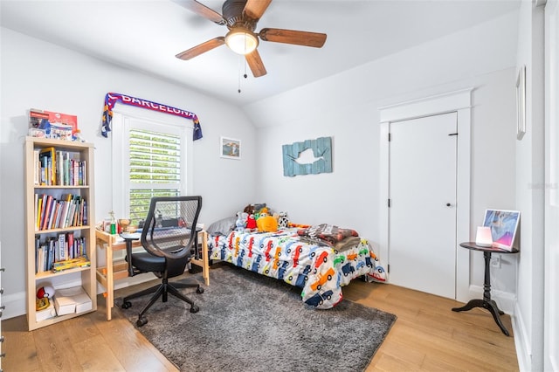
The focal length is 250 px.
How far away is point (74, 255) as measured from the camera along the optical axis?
2.40 m

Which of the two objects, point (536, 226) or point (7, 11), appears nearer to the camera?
point (536, 226)

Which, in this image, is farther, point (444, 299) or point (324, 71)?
point (324, 71)

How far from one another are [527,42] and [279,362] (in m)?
2.65

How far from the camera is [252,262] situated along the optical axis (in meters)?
3.04

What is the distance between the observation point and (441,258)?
2680 millimetres

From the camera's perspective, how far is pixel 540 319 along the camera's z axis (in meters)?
1.32

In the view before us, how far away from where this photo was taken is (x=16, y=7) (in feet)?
6.56

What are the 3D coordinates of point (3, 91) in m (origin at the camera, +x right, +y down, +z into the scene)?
(-2.52, -0.87, 2.25)

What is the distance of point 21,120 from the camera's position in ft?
7.64

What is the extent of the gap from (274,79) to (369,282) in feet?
9.53

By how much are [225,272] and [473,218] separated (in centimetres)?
300

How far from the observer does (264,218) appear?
3.50m

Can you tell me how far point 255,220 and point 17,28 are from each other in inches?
125

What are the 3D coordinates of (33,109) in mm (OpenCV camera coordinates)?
(-2311, -718, 2309)

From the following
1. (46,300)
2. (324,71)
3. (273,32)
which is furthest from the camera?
(324,71)

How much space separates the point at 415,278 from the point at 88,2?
4071mm

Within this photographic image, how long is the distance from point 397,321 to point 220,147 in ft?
10.9

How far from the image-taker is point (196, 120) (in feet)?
12.0

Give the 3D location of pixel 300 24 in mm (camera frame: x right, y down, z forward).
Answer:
(182, -1438, 2180)

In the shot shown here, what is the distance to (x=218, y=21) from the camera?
1825mm

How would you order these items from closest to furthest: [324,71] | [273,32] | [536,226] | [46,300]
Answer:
1. [536,226]
2. [273,32]
3. [46,300]
4. [324,71]

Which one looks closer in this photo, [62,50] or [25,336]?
[25,336]
